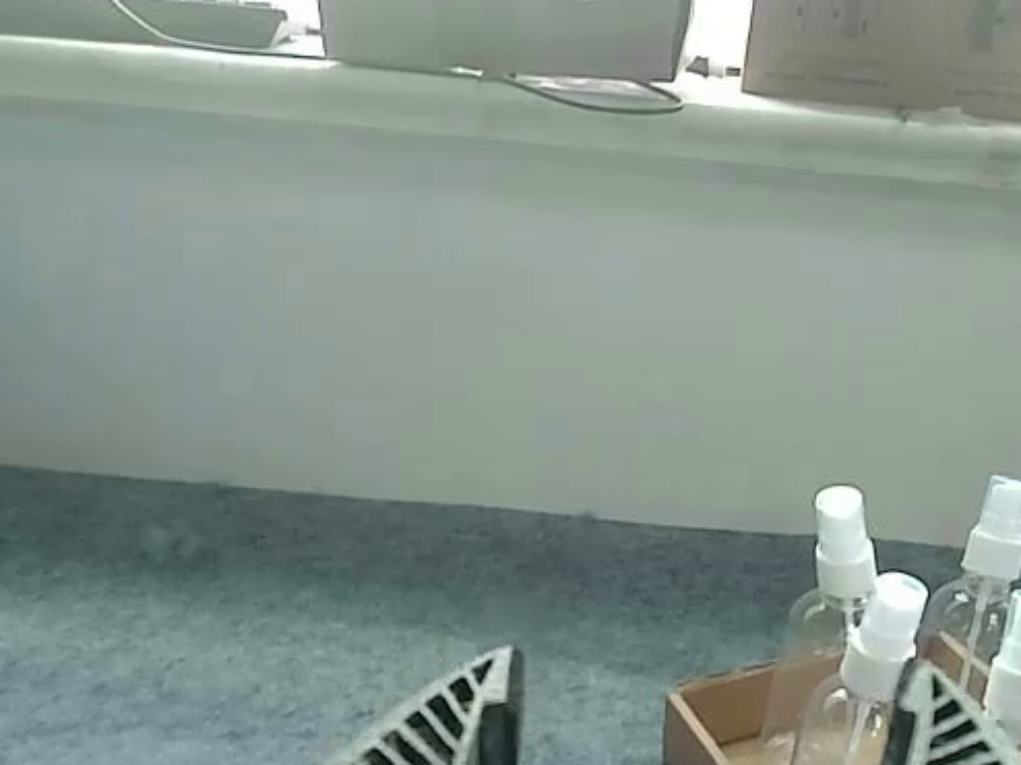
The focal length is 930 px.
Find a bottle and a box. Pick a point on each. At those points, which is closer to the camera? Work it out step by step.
Bottle: at (966, 610), depth ≈ 39.6 cm
Box: at (1007, 60), depth ≈ 48.8 cm
Depths: 39.6 < 48.8
Answer: bottle
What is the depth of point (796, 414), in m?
0.575
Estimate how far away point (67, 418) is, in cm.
61.1
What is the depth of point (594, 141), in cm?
47.9
